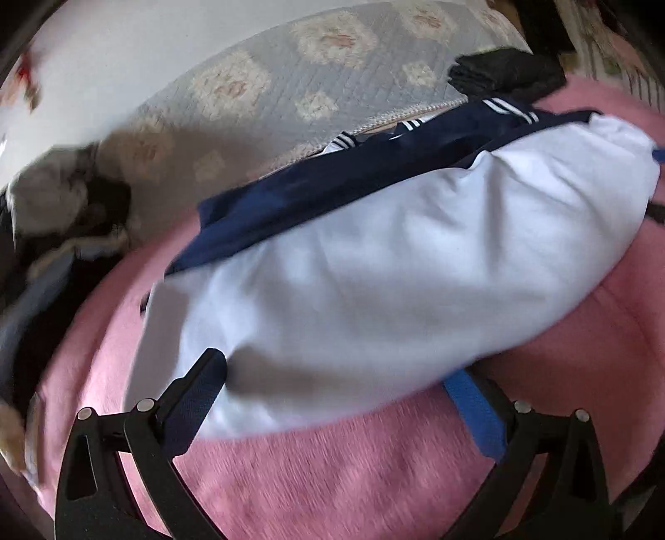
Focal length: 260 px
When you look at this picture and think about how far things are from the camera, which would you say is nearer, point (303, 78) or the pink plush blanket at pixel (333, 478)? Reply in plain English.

Closer: the pink plush blanket at pixel (333, 478)

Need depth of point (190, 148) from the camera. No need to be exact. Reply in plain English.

Its depth is about 20in.

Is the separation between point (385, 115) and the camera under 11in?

Nope.

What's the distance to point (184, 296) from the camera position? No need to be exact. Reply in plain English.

Approximately 7in.

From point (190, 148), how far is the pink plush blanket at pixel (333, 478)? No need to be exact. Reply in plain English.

It's about 27in.

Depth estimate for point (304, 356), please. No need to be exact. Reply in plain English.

Close to 4in.

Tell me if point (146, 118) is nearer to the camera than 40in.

Yep.

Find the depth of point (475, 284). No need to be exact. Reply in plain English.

Depth: 4in.

